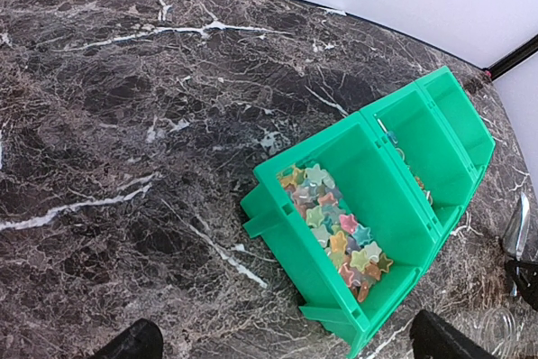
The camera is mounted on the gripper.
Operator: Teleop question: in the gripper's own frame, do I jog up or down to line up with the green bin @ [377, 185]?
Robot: Down
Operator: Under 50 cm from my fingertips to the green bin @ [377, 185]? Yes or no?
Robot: Yes
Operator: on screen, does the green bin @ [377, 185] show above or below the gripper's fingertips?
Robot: Above
